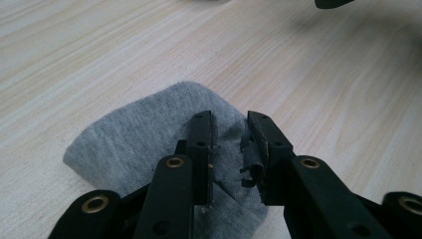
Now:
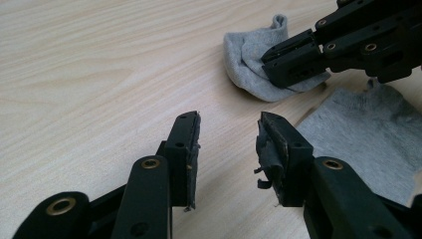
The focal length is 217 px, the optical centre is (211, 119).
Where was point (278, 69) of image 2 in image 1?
moved
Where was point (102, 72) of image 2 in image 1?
out of view
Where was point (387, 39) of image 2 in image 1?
moved
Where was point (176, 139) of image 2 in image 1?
on the gripper
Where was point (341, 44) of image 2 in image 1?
moved
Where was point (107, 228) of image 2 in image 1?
on the gripper
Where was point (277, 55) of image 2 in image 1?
moved
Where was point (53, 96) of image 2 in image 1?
out of view
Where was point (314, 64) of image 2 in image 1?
moved
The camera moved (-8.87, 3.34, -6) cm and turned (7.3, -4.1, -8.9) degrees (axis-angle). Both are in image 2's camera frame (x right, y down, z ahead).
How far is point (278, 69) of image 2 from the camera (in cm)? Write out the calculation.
Match in image 1: it moved, so can't triangulate
Depth ≈ 15.7 cm
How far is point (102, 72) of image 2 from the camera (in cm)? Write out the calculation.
Match in image 1: out of view, so can't triangulate
Depth ≈ 16.2 cm
